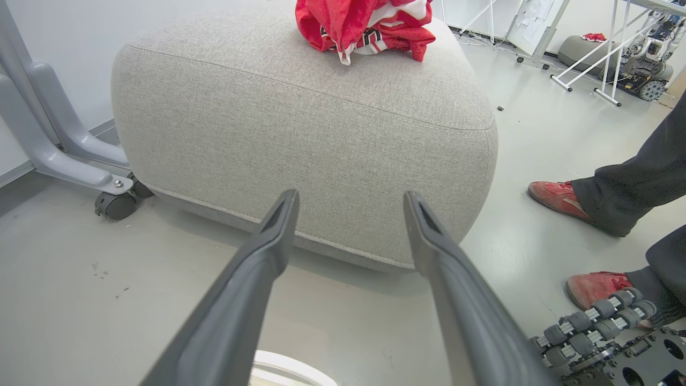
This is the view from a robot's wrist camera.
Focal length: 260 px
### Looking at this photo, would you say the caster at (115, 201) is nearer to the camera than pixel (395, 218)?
No

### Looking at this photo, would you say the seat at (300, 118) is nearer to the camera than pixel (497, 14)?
Yes

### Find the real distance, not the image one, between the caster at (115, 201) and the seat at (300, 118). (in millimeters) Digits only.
414

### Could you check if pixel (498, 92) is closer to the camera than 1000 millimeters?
No

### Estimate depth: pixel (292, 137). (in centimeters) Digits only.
30.5

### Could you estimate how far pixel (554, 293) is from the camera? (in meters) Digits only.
0.529

